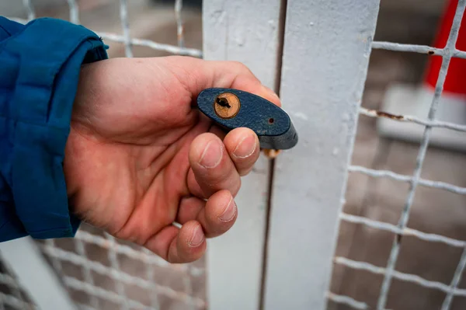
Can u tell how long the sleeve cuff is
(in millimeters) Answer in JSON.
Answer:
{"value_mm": 131}
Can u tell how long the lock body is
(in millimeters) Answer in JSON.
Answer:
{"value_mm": 64}
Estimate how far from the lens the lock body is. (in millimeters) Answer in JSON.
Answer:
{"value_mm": 350}
